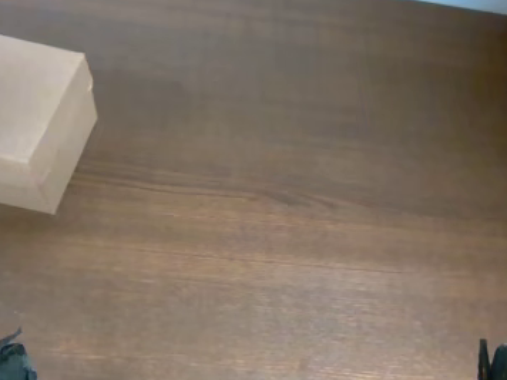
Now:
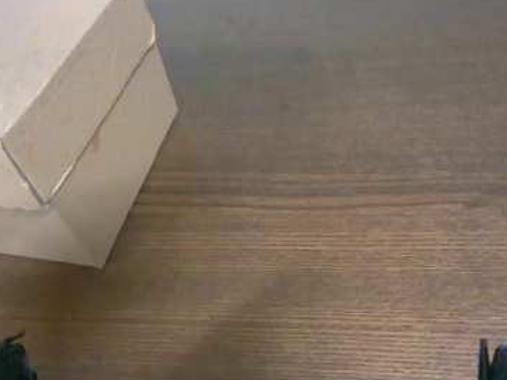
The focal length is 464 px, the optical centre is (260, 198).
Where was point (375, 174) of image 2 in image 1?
[208, 177]
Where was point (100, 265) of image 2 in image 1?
[53, 213]
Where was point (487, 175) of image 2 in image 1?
[263, 184]
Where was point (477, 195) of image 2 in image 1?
[255, 195]
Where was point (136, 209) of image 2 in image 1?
[71, 182]
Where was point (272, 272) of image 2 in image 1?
[148, 225]
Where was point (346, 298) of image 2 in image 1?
[183, 240]
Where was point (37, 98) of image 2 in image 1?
[41, 138]
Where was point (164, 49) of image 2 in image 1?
[86, 65]
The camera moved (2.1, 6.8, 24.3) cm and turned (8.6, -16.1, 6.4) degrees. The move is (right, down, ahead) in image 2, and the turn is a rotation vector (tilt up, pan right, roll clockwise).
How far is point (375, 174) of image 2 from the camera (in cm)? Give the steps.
Match in image 1: (208, 177)
Lens distortion: small
With the camera's turn undone = (208, 177) rotated by (-8.6, 16.1, -6.4) degrees = (341, 246)
Disparity in y = 246 - 174 = 72 px
Pixels from centre = 246 - 198 = 48 px
Depth = (focal length * move down - pixels from centre * move ahead) / disparity = (464 * 6.8 - 48 * 24.3) / 72 = (3155.2 - 1166.4) / 72 = 1988.8 / 72 = 27.6 cm
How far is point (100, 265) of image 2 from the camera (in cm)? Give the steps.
Match in image 1: (53, 213)
Lens distortion: small
With the camera's turn undone = (53, 213) rotated by (-8.6, 16.1, -6.4) degrees = (199, 295)
Disparity in x = 199 - 100 = 99 px
Pixels from centre = 199 - 260 = -61 px
Depth = (focal length * move right - pixels from centre * move ahead) / disparity = (464 * 2.1 - (-61) * 24.3) / 99 = (974.4 - (-1482.3)) / 99 = 2456.7 / 99 = 24.8 cm
